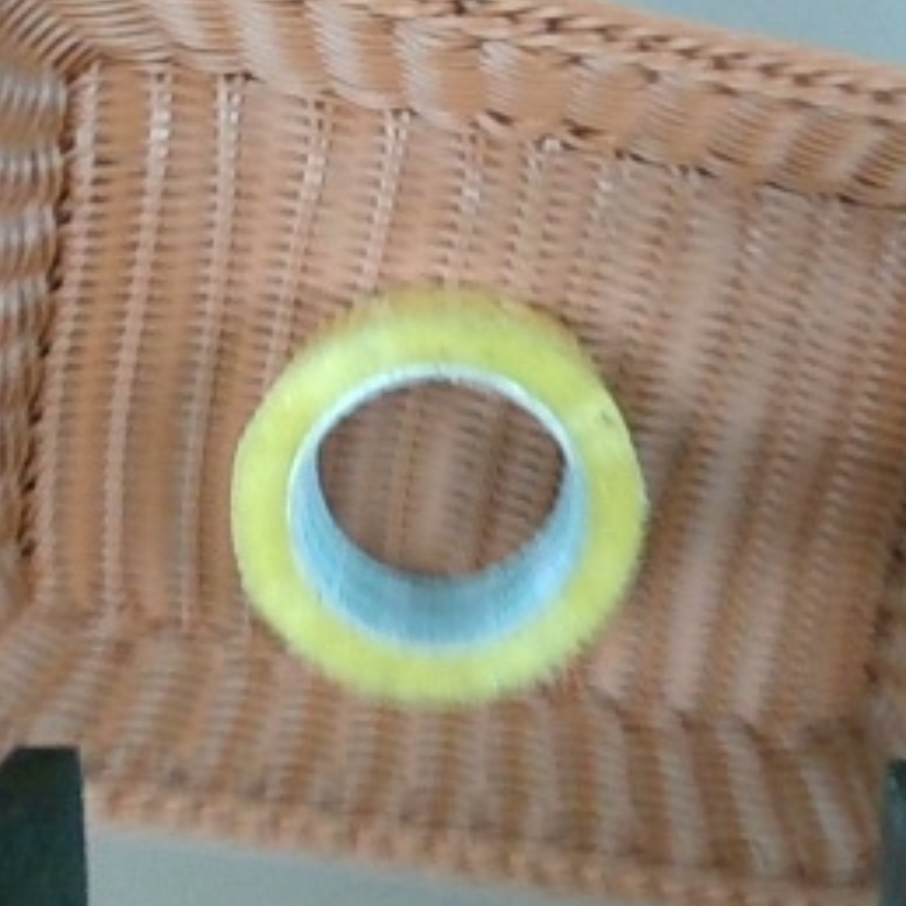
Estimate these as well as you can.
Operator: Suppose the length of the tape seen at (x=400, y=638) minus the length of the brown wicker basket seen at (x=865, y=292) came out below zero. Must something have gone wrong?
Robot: No
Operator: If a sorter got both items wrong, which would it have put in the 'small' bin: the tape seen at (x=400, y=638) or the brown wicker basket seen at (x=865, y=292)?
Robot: The brown wicker basket
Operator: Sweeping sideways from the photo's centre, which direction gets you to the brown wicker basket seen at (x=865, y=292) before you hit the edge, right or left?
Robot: Right
